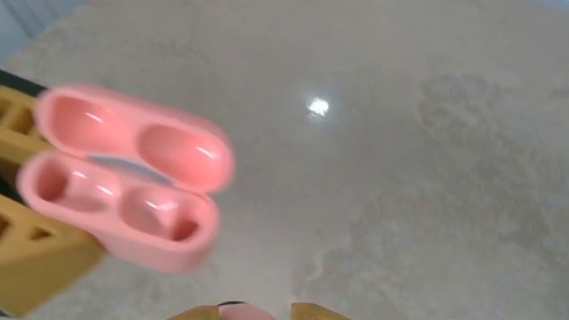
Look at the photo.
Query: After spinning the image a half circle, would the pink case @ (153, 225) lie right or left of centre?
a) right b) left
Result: a)
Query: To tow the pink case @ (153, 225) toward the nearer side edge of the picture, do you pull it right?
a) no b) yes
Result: a)
